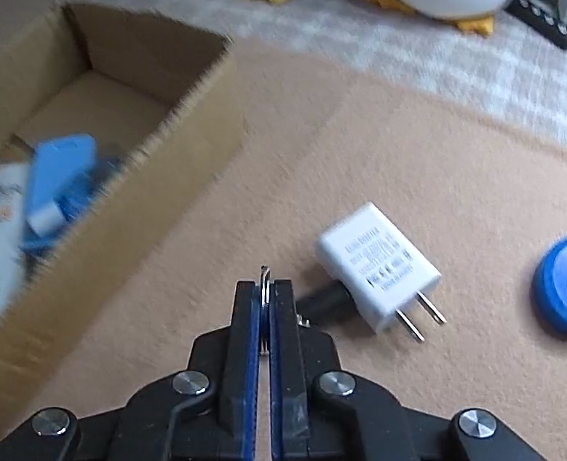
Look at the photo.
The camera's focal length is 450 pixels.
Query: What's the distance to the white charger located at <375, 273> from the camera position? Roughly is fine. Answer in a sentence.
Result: I'd say 19 centimeters.
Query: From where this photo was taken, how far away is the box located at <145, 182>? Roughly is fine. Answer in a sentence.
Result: It's roughly 18 centimeters from the lens.
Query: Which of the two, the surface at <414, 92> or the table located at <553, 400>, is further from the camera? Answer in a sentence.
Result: It's the surface at <414, 92>.
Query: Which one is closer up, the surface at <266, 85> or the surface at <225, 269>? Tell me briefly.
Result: the surface at <225, 269>
